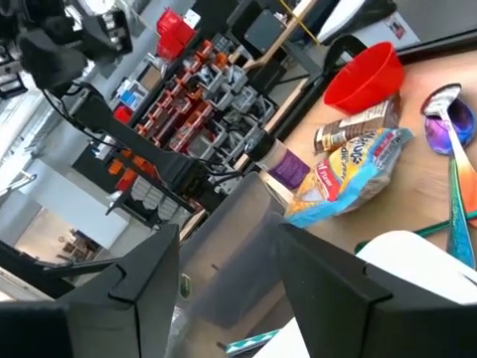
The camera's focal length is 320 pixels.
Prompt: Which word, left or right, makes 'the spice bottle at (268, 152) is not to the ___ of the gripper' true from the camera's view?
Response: left

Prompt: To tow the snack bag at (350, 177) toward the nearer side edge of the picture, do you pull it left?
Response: no

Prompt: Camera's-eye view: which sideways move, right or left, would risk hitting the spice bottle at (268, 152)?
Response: right

